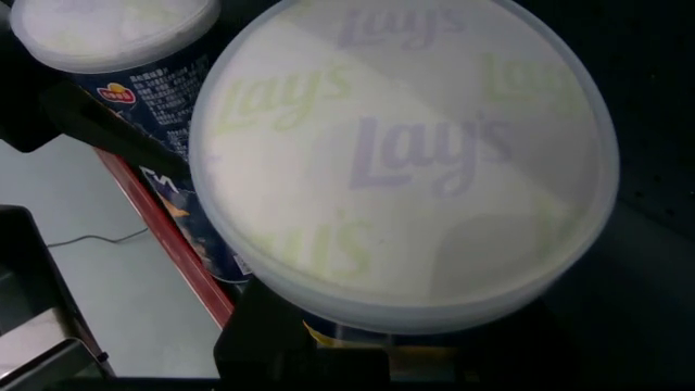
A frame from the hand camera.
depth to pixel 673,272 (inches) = 10
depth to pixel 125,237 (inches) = 55
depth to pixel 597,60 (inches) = 10
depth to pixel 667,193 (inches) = 11
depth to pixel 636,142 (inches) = 11
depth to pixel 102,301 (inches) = 50
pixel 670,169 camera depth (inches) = 10
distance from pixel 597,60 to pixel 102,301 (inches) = 60
